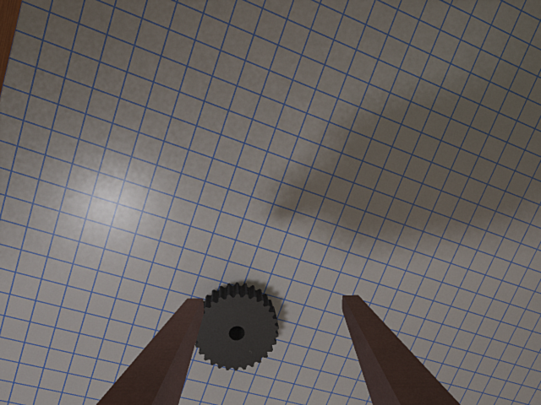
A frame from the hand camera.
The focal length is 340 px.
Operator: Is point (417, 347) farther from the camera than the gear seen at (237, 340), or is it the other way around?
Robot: Point (417, 347).
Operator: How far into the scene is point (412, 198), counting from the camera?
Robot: Roughly 206 millimetres.
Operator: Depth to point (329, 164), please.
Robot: Roughly 195 millimetres.
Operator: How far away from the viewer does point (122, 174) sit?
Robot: Roughly 183 millimetres.
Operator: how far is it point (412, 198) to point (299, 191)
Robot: Roughly 71 millimetres.
